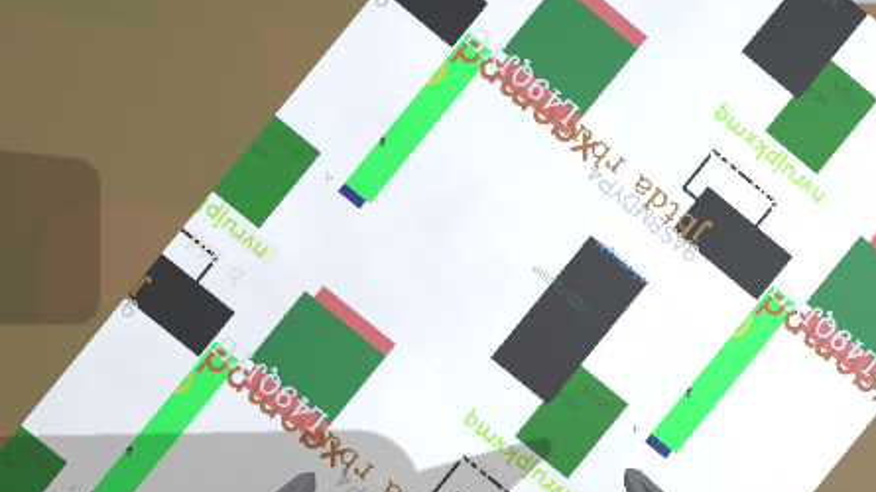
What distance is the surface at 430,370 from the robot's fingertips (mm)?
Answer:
39 millimetres
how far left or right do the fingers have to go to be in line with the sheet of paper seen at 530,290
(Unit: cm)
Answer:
1.8 centimetres right
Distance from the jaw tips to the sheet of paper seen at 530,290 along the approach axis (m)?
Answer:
0.038 metres
